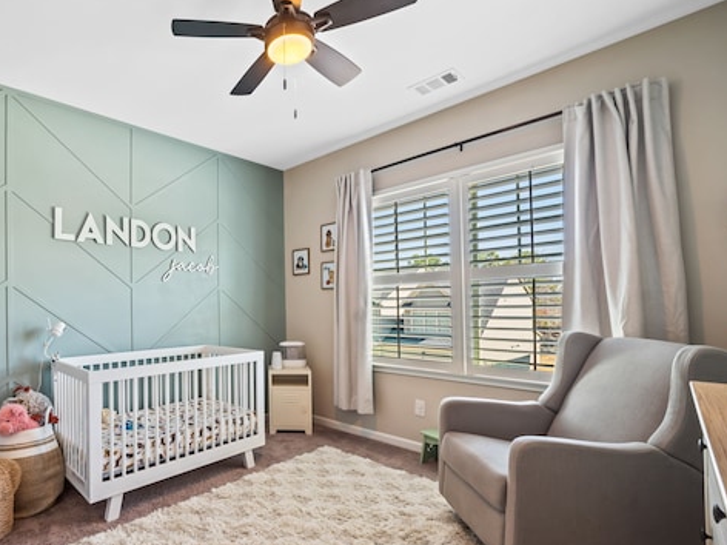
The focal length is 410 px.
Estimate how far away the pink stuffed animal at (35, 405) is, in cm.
232.6
